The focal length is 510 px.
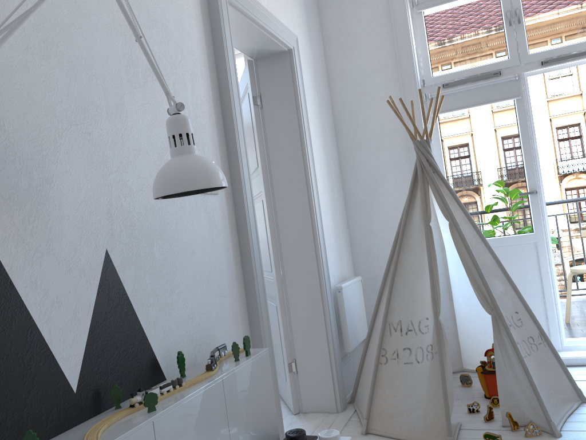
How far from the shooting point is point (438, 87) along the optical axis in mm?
2666

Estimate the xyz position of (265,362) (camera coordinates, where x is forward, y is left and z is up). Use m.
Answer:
(1.77, 0.10, -0.48)

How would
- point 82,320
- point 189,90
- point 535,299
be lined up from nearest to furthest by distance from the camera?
1. point 82,320
2. point 189,90
3. point 535,299

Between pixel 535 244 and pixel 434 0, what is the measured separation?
1.78 meters

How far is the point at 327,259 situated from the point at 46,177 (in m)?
1.92

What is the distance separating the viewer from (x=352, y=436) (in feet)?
8.15

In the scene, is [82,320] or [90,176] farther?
[90,176]

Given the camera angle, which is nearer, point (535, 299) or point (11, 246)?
point (11, 246)

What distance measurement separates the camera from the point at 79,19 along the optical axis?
1.40 metres

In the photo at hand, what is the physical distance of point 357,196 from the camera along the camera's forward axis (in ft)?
11.8

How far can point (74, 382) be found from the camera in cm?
122

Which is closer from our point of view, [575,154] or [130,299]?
[130,299]

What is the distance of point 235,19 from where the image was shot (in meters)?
2.39

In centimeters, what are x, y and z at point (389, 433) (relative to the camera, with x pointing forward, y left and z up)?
(242, -46, -100)

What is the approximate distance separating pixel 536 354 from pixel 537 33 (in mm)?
2044

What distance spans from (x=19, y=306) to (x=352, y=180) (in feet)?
8.98

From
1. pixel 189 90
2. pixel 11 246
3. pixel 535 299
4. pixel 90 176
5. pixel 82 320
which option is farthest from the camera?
pixel 535 299

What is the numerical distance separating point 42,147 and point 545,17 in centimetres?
321

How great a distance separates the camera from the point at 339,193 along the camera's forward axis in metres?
3.52

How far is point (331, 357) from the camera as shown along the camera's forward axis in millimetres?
2840

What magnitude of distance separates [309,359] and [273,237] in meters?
0.72

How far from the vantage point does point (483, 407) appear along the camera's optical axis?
2628mm

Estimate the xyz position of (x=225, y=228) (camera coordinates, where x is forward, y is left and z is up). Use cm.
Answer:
(199, 26, -2)
